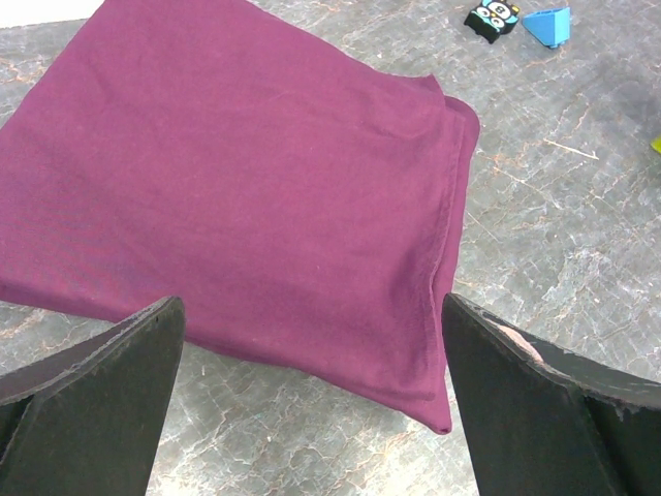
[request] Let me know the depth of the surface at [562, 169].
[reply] ~20.2 in.
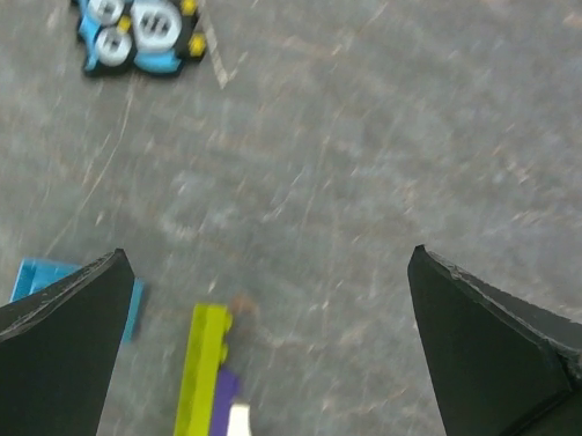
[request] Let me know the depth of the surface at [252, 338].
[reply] ~11.5 in.
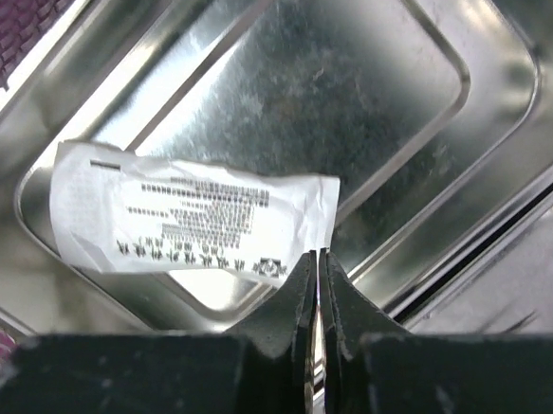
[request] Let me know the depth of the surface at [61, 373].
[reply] ~1.3 in.
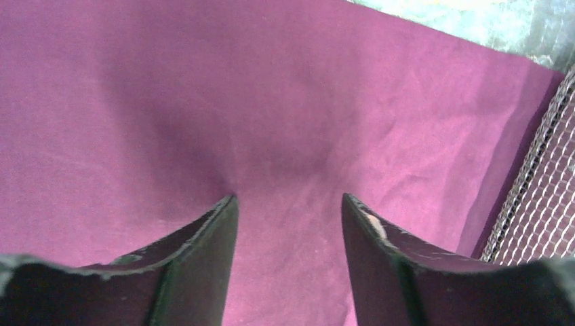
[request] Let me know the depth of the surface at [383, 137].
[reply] ~6.6 in.
